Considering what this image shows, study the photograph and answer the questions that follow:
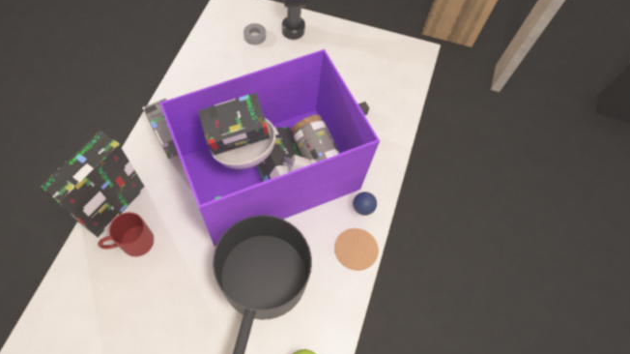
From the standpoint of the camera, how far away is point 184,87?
1.193 meters

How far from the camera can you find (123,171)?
0.927 metres

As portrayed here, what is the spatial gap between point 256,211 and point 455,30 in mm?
1806

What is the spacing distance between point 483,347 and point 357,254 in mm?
972

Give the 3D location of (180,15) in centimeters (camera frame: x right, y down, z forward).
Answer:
(-72.5, -86.3, 234.9)

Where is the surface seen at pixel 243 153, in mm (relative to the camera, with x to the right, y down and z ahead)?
(-166, -55, 1004)

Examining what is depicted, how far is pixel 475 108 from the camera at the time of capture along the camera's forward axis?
2.199 m

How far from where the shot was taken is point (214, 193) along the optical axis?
104.9 cm

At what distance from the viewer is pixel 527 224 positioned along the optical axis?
193.2cm

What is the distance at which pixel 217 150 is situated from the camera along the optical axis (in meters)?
0.928

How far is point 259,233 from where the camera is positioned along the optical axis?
3.262ft

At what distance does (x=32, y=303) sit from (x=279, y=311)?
546mm

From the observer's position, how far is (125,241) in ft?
3.193

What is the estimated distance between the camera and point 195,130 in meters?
1.025

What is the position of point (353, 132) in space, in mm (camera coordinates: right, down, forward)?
(83, -97, 1000)

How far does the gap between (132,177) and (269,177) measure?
31.2 cm

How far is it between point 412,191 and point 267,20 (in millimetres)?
1000

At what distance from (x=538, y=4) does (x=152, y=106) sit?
1.682 metres
